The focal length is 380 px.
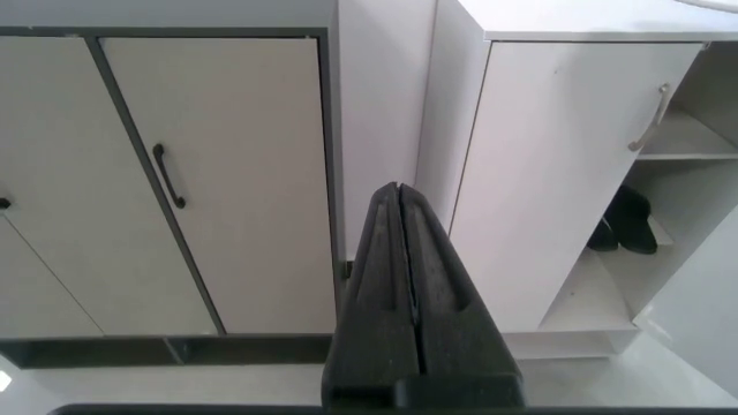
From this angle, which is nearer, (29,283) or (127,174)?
(127,174)

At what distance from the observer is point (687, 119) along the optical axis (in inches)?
27.19

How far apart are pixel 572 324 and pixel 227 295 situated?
737 mm

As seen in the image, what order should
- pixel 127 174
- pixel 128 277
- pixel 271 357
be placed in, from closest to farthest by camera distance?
1. pixel 127 174
2. pixel 128 277
3. pixel 271 357

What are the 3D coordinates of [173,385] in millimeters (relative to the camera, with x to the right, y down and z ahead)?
(-437, 395, 866)

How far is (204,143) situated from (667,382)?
1121 millimetres

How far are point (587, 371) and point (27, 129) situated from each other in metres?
1.16

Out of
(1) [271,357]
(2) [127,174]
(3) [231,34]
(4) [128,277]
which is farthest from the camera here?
(1) [271,357]

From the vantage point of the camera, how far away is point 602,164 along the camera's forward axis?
520 millimetres

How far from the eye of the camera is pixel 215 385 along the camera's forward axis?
0.87m

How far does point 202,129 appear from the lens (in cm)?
46.7

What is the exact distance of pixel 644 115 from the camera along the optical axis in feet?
1.54

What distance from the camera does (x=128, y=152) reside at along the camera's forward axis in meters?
0.49

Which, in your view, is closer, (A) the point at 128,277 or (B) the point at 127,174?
(B) the point at 127,174

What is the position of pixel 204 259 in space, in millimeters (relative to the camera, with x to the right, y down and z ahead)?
(-267, 79, 633)

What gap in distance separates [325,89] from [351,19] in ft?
0.94

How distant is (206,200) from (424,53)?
0.45 metres

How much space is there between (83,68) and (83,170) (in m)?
0.15

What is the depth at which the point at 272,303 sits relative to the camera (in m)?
0.72

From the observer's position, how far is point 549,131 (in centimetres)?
48.0

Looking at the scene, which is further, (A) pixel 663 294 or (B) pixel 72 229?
(A) pixel 663 294

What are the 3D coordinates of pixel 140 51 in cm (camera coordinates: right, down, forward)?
(-24.0, -17.2, 40.6)

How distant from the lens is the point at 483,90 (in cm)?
43.6
